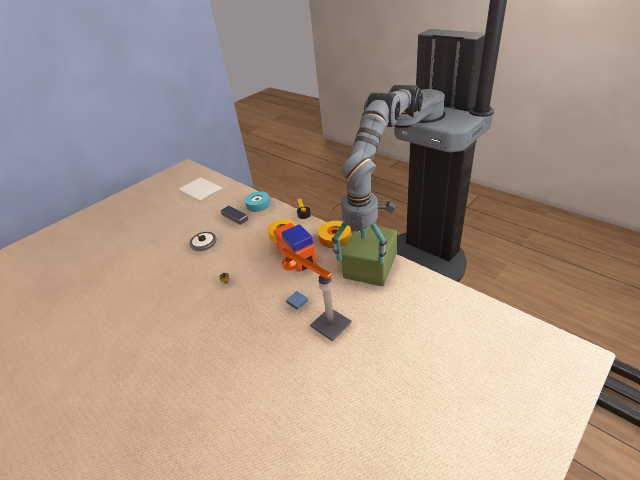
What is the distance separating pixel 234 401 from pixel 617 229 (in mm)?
2515

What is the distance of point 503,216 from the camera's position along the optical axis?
8.718ft

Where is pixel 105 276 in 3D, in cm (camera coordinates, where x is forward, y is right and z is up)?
(147.2, -78.3, -13.3)

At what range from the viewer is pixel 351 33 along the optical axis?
3.045 metres

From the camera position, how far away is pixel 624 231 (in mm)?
2428

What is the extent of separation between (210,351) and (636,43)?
7.888ft

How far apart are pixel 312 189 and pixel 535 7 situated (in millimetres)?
1789

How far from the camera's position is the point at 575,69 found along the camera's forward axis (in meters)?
2.200

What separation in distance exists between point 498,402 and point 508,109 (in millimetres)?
2144

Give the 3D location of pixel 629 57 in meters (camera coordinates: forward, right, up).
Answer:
(2.020, 1.550, 0.914)

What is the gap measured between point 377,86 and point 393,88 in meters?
1.906

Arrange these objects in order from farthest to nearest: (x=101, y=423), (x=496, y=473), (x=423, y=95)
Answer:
(x=423, y=95) > (x=101, y=423) > (x=496, y=473)

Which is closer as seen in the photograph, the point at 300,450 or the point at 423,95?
the point at 300,450

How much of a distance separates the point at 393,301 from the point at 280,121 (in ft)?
11.282

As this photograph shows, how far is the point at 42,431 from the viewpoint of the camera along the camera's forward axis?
102.3cm

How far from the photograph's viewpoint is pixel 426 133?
1475 mm

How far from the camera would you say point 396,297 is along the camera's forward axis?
1251mm

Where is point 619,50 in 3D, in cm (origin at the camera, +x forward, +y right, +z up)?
(203.2, 150.8, 95.4)

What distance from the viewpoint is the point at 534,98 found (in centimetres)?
241.7

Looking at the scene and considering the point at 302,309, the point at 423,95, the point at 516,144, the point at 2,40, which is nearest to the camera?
the point at 302,309

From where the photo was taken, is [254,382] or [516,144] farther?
[516,144]

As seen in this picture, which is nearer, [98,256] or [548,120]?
[98,256]

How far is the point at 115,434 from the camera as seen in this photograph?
3.270 feet
